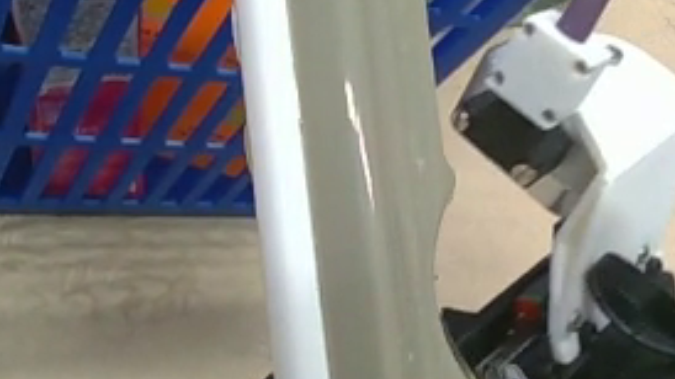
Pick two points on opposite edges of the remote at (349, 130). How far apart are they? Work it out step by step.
True size ≈ 2.2 cm
Opposite edges: (248, 143), (437, 120)
Size in pixels = √((437 − 248)² + (143 − 120)²) = 190 px
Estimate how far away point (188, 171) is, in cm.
35.2
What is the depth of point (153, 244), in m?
0.37
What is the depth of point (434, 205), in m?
0.11
